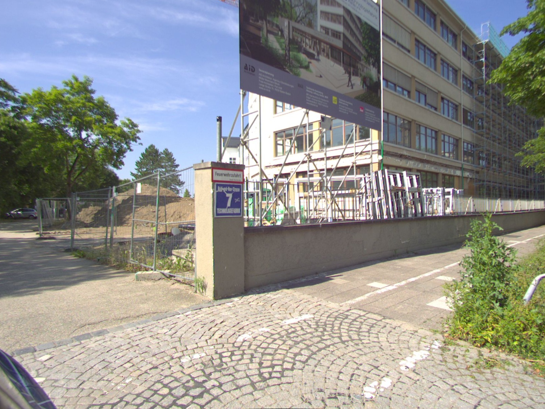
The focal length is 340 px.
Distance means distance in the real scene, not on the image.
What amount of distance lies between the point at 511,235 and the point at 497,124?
35067 mm

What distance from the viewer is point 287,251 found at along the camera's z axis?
6.03 meters

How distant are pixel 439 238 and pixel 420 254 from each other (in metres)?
2.08

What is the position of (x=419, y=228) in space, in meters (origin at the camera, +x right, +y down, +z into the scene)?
(4.27, 0.66, 9.69)

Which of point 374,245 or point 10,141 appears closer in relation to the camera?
point 374,245

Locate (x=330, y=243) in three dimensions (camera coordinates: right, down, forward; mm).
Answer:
(1192, 768, 6910)

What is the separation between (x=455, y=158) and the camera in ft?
123

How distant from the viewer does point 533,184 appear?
197ft

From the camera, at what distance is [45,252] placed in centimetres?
1192

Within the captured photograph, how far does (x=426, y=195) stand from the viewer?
34.0 feet

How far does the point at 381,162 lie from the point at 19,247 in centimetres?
2216

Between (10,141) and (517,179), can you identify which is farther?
(517,179)

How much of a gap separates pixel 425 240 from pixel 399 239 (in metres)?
1.64

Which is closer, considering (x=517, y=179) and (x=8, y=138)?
(x=8, y=138)

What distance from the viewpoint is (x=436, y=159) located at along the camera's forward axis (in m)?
32.6

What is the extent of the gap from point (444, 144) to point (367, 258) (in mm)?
32018

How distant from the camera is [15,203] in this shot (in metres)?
49.7

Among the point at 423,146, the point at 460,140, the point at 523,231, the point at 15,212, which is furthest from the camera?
the point at 15,212

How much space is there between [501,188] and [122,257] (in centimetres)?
5102

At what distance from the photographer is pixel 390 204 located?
29.1 ft

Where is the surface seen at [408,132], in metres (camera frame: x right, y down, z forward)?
(12.14, -6.25, 29.77)

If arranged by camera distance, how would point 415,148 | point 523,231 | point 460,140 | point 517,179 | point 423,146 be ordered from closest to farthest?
1. point 523,231
2. point 415,148
3. point 423,146
4. point 460,140
5. point 517,179

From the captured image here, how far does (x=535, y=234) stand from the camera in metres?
16.1
